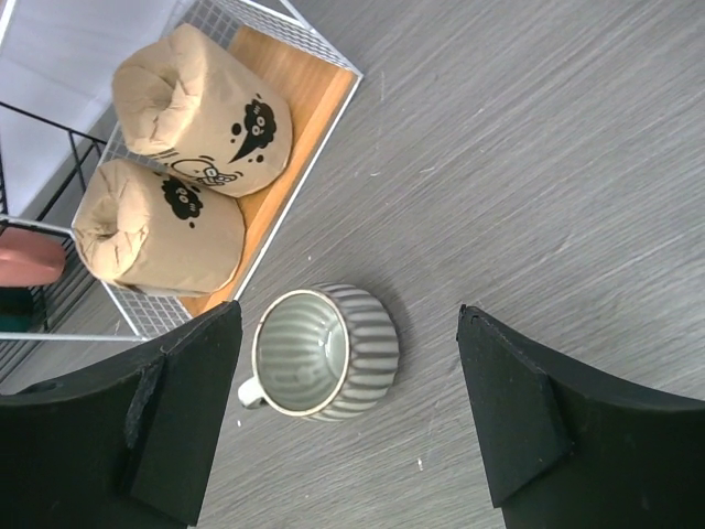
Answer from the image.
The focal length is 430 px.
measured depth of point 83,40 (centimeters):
56.2
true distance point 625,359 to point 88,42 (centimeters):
69.5
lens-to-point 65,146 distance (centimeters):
66.3
